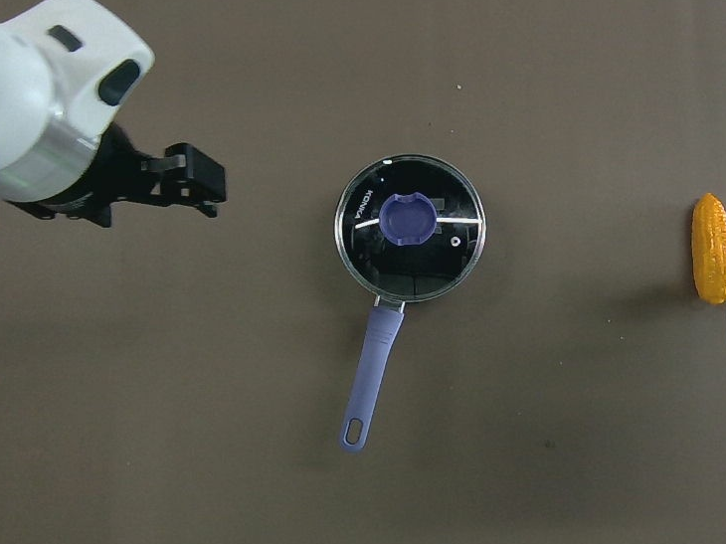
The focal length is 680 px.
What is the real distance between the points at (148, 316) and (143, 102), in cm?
27.7
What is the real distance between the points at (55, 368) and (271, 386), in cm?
26.6
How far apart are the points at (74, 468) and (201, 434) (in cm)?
15.4
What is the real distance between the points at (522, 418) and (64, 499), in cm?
56.1
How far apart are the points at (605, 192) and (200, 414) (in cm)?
57.9
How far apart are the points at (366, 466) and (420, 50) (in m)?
0.535
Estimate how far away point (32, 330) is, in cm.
84.4
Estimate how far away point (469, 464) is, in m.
0.837
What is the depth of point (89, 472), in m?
0.821
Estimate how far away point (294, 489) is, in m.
0.832
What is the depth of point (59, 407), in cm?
83.8
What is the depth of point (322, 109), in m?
0.880
